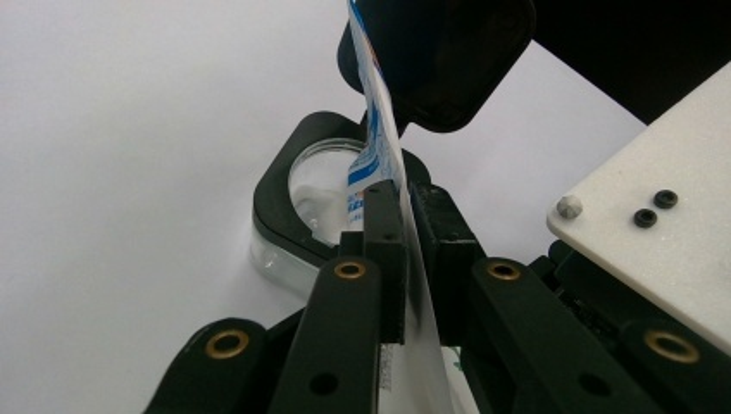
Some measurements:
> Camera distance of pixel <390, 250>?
Maybe 8.0cm.
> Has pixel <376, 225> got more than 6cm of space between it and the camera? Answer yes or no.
yes
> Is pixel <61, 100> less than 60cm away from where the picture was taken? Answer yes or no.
yes
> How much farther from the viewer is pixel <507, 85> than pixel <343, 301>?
My estimate is 30.6cm.
